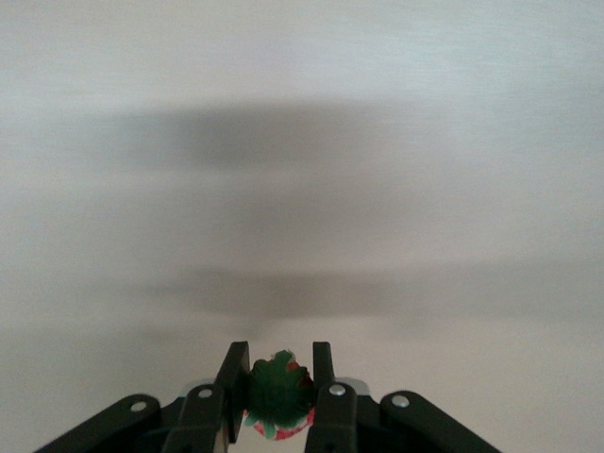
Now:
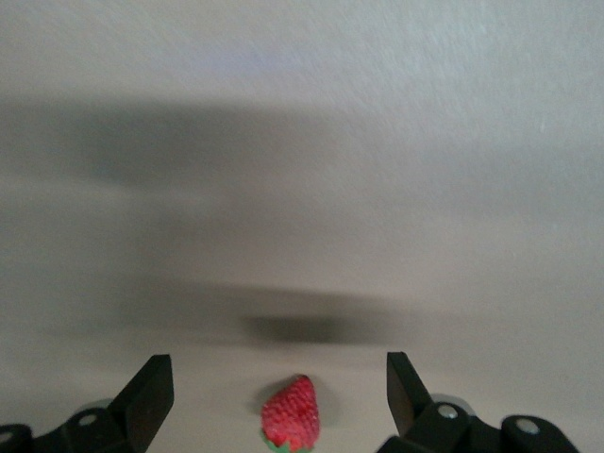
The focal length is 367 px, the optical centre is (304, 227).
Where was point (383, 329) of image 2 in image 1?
out of view
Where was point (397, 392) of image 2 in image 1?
on the gripper
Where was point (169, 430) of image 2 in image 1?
out of view
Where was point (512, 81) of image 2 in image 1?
[336, 336]
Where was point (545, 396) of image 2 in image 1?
out of view
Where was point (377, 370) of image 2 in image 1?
out of view
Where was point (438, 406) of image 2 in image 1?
on the gripper
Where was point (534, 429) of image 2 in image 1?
on the gripper
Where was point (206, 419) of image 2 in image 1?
out of view
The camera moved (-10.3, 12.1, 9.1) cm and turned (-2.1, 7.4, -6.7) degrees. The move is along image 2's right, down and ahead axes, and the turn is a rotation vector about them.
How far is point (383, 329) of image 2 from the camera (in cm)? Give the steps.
In image 1: out of view, so can't triangulate
Depth ≈ 19.1 cm
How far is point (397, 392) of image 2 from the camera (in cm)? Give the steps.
In image 1: it moves with the camera, so can't triangulate
Depth ≈ 13.1 cm
